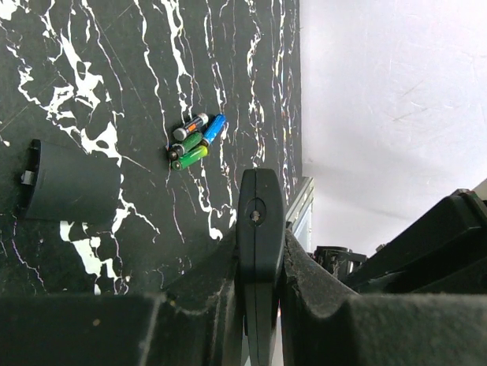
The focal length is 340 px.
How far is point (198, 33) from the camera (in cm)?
29.3
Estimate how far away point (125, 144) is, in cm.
22.4
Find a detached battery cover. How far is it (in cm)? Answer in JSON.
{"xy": [69, 181], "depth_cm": 17.9}
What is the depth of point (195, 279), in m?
0.088
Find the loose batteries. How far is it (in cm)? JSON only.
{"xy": [195, 141], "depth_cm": 28.8}
